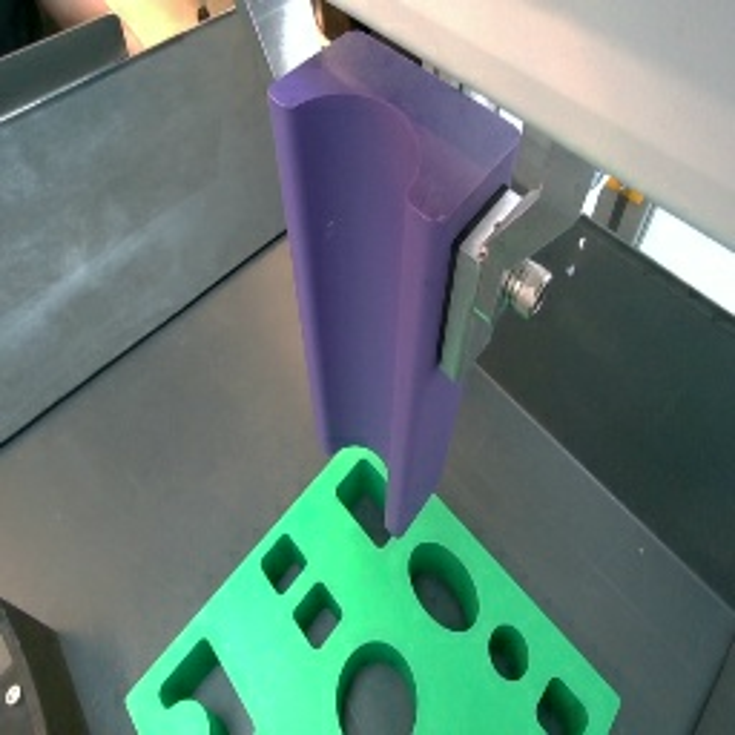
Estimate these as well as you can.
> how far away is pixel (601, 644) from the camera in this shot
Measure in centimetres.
34.2 cm
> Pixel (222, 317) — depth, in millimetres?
518 mm
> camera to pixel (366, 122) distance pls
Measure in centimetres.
12.4 cm
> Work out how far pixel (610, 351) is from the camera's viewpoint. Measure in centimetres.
35.2 cm
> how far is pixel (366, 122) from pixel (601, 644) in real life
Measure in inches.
14.0 in
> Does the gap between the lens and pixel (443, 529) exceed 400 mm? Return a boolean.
false
